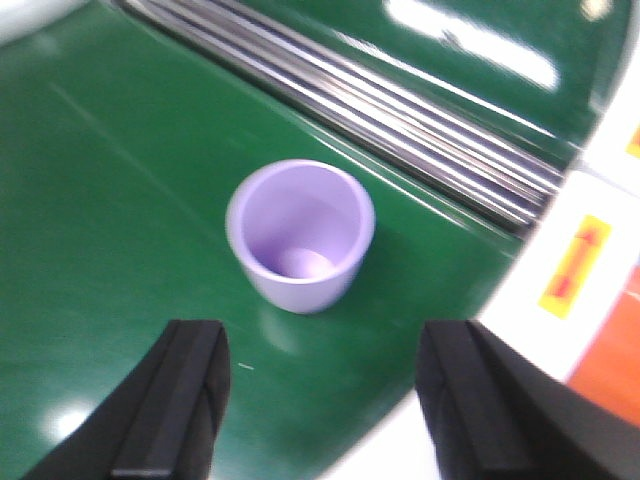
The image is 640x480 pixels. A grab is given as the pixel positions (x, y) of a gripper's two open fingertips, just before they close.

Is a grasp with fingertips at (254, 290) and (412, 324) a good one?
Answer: No

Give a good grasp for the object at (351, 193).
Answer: [[238, 271], [363, 268]]

